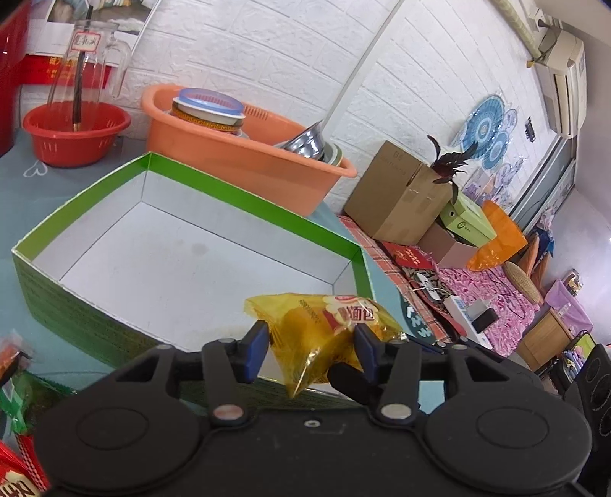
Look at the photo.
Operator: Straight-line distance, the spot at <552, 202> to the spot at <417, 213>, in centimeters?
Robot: It comes to 257.3 cm.
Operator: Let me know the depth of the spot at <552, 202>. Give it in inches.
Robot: 82.4 in from the camera.
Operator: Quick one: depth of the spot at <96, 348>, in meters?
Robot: It's about 0.141 m away.
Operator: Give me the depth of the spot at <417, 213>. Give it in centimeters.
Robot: It's 77.9 cm away.
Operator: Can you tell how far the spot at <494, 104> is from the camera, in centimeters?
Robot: About 80.8 cm.
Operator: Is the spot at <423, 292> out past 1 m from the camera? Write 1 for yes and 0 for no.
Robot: 0
